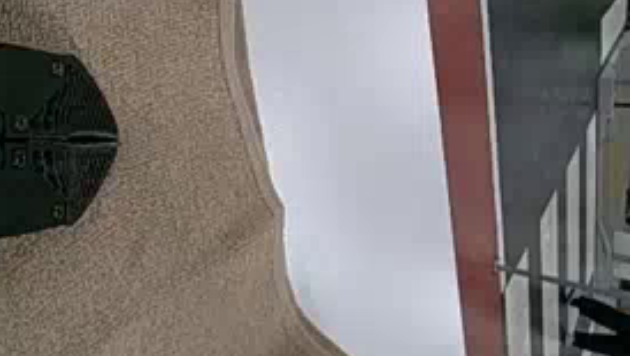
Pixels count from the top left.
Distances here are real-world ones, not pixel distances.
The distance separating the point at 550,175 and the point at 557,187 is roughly 0.27 metres.
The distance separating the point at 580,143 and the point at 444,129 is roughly 3.05 metres.
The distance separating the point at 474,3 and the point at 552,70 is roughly 1.62 metres.
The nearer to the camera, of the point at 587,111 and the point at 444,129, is the point at 444,129.
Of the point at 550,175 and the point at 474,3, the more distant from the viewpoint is the point at 550,175.
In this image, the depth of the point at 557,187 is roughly 4.24 metres.
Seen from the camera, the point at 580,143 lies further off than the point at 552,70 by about 1.01 metres.
